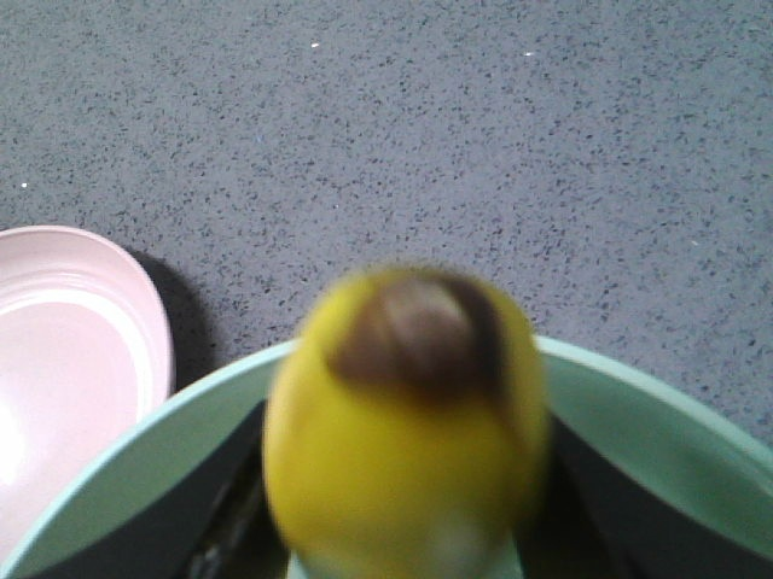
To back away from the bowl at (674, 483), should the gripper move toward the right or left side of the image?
left
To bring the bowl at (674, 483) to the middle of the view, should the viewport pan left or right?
right
